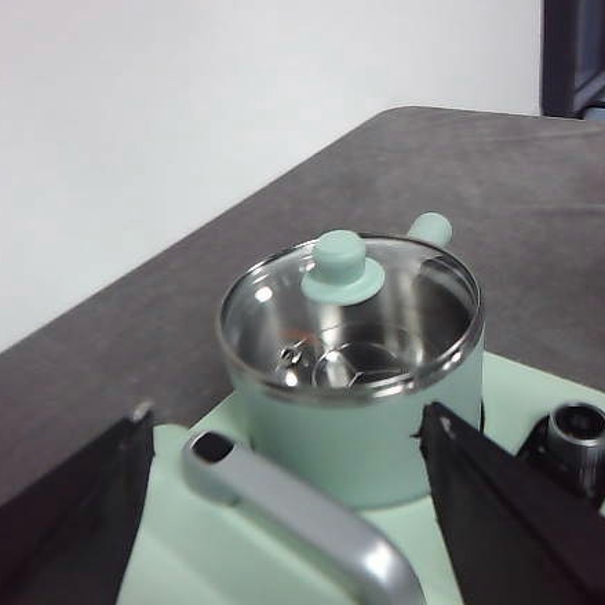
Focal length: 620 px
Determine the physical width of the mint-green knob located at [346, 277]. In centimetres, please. 4.3 cm.
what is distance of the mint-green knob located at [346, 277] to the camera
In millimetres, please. 361 mm.
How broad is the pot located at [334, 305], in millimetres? 141 mm.
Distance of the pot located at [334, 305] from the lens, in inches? 14.9 in.
